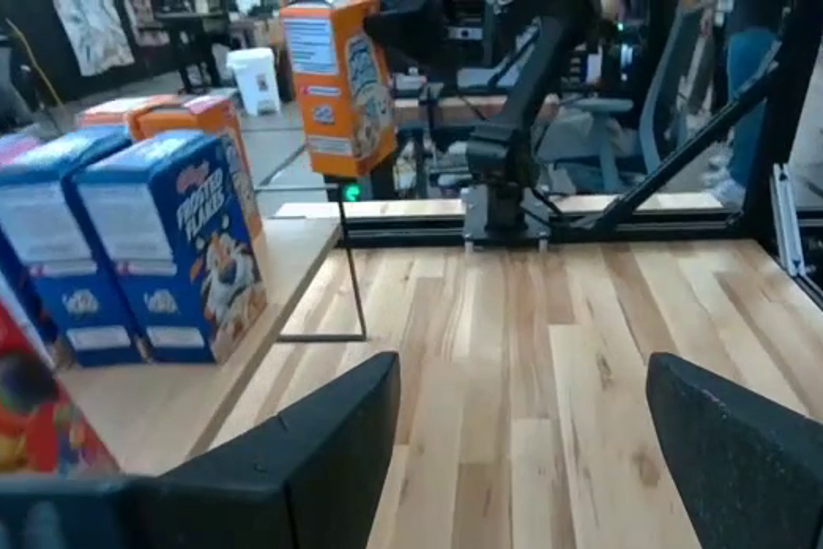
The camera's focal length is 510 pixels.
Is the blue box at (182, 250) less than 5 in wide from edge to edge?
Yes.
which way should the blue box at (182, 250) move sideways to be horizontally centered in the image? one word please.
Right.
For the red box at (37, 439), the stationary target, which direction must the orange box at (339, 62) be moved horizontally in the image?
Left.
